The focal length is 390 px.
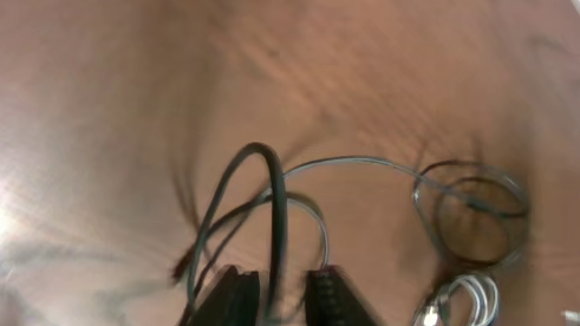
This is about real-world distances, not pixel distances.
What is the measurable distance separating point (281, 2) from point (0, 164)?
0.24 meters

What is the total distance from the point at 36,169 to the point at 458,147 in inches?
16.94

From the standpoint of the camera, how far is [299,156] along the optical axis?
0.36 m

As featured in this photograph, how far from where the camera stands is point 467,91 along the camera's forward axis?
1.483 feet

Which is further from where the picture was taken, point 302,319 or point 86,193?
point 302,319

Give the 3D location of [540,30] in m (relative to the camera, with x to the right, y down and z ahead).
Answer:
(0.328, -0.174, 0.499)

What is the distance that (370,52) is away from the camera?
0.37 meters

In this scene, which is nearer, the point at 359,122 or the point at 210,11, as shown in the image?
the point at 210,11

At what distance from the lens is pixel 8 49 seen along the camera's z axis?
0.778 ft

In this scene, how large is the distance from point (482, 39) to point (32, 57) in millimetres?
450

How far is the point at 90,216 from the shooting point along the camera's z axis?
0.922 feet

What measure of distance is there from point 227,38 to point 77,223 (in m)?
0.18

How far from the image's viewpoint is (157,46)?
280 millimetres

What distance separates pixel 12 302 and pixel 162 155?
5.74 inches

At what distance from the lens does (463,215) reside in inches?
19.38

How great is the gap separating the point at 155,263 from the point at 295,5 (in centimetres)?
24.7

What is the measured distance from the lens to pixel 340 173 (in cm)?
38.5

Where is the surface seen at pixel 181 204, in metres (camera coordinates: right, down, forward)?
(-0.089, 0.034, 0.313)

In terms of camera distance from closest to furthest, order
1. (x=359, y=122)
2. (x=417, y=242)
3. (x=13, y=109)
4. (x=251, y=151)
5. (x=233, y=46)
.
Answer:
(x=13, y=109) → (x=233, y=46) → (x=251, y=151) → (x=359, y=122) → (x=417, y=242)

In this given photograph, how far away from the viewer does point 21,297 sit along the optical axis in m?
0.27

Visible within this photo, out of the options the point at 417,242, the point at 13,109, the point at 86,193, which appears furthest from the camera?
the point at 417,242

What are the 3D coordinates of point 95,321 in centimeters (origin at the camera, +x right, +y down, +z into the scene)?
(-15.2, 12.4, 29.8)
